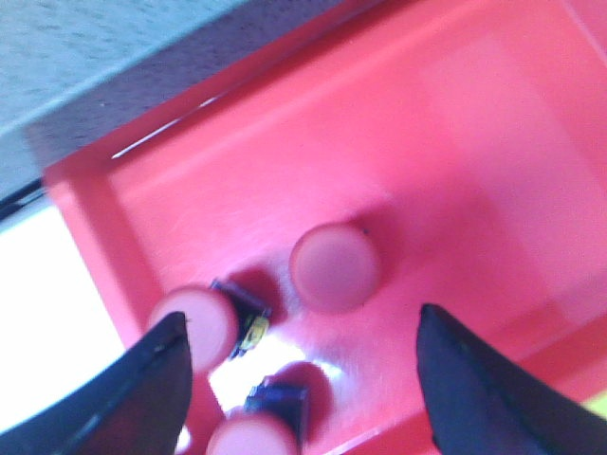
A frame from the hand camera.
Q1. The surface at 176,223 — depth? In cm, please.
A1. 28.1 cm

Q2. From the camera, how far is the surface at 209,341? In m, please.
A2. 0.194 m

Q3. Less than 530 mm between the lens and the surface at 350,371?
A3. yes

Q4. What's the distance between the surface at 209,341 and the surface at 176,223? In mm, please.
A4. 106 mm

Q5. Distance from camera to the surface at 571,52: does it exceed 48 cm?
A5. no

